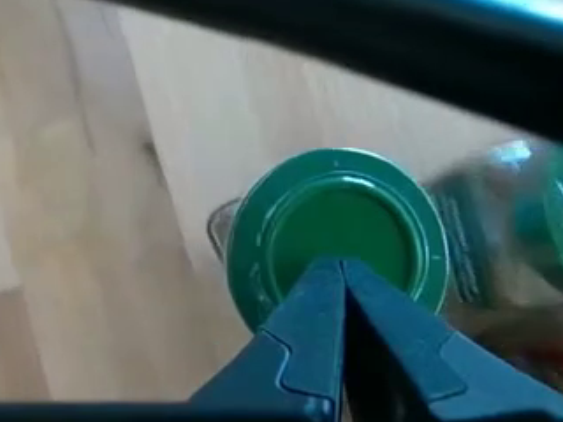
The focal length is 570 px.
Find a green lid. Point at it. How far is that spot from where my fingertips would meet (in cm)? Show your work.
Where the fingertips would meet: pixel (340, 283), depth ≈ 10.9 cm
Green lid: pixel (336, 206), depth ≈ 12.3 cm
Forward = object depth − fingertip depth = 12.3 − 10.9 = 1.4 cm
Right of the fingertips ≈ 0.1 cm
Down from the fingertips ≈ -1.4 cm
Distance = √(forward² + right² + down²) = √(1.4² + 0.1² + (-1.4)²) = 2.0 cm
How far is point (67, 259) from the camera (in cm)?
24.8
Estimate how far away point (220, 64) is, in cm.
22.3
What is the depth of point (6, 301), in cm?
24.3
